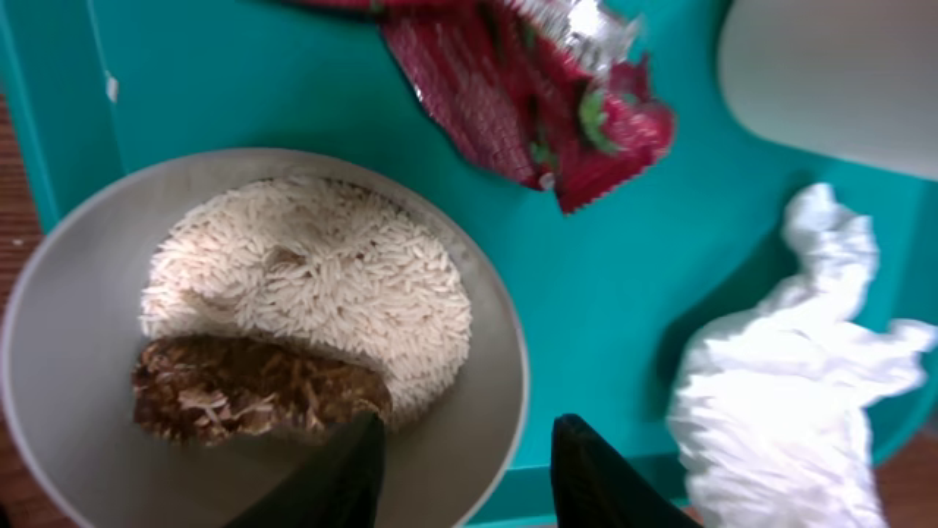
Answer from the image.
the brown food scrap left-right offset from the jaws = 6.8 cm left
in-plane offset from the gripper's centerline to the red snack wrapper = 1.6 cm right, 6.0 cm up
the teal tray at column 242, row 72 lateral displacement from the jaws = 6.5 cm left
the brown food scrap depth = 13.2 cm
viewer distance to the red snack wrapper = 11.3 cm
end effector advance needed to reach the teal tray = 7.5 cm
